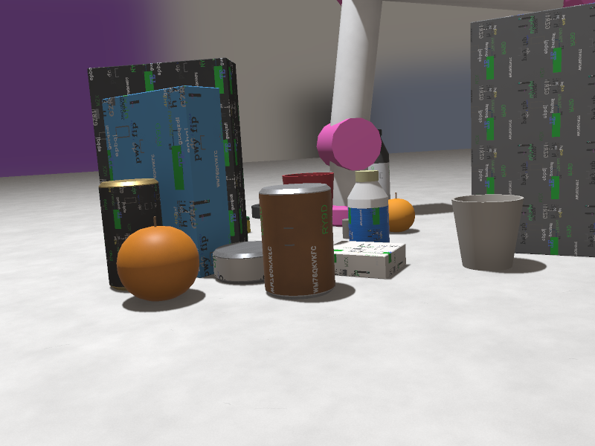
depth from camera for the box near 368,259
That's 58.9 centimeters.

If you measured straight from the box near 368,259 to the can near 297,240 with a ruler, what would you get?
Estimated: 11.1 centimeters.

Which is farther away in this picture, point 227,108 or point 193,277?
Farther: point 227,108

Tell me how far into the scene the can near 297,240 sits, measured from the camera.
51.4 centimeters, roughly.

